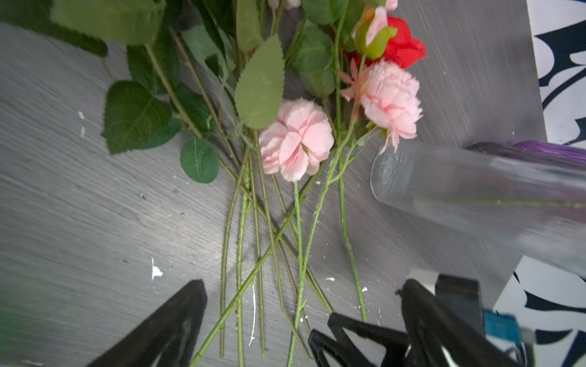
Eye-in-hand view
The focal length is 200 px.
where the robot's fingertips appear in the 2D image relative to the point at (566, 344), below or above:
above
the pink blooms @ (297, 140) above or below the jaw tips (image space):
above
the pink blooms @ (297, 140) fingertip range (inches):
4
